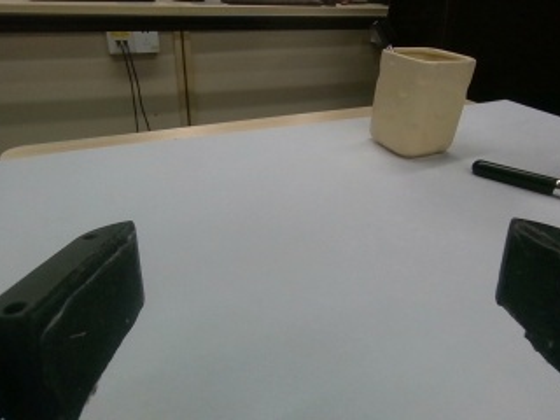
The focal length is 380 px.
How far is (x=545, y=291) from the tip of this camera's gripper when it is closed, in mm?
58

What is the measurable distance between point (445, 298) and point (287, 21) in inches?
45.94

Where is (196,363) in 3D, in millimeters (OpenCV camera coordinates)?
(-44, 82, 202)

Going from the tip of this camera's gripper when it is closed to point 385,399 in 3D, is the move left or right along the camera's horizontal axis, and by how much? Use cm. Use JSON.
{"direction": "right", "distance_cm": 4.3}

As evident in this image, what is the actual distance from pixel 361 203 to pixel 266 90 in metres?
1.425

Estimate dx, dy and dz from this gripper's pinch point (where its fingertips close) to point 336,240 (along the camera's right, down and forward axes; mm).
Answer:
(35, 17, 187)

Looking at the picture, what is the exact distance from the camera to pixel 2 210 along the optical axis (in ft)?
1.043

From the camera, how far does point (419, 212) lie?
0.341m

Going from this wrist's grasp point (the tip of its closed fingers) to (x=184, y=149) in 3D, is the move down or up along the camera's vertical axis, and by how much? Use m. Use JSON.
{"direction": "up", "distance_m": 0.077}

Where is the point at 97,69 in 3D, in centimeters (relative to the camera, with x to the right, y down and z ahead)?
(-63.4, -48.9, 131.4)

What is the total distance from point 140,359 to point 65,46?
1.357 m

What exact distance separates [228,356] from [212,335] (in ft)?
0.057

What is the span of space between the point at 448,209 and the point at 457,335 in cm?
15.2

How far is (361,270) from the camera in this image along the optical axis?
0.270m

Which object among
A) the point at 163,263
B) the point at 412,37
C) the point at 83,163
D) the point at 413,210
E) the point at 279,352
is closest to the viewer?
the point at 279,352

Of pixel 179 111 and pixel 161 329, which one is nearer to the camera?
pixel 161 329

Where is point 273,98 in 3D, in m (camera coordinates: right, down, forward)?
(-0.027, -0.498, 1.704)

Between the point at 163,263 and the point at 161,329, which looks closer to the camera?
the point at 161,329

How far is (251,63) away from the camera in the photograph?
157.8cm

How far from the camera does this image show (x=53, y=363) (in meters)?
0.062

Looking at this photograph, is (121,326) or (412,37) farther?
(412,37)

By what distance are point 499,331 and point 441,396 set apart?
66 mm

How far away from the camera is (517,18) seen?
3.410ft

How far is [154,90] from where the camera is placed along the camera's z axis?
1.448 m

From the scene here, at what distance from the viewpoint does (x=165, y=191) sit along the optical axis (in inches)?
14.00

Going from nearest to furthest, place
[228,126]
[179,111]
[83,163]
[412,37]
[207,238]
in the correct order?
1. [207,238]
2. [83,163]
3. [228,126]
4. [412,37]
5. [179,111]

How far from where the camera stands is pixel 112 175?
0.378m
